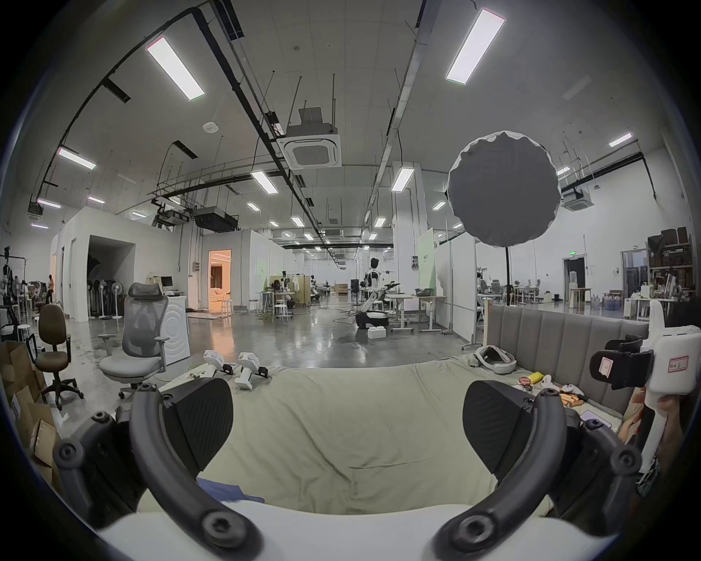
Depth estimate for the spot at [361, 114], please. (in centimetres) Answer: around 419.6 cm
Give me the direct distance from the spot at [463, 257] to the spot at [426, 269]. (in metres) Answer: around 1.333 m
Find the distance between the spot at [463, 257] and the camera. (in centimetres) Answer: around 311.7 cm
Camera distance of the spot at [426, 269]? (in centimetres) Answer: around 442.8 cm
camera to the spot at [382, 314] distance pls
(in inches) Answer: around 174.9 in
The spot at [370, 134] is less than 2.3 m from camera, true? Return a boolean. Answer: false
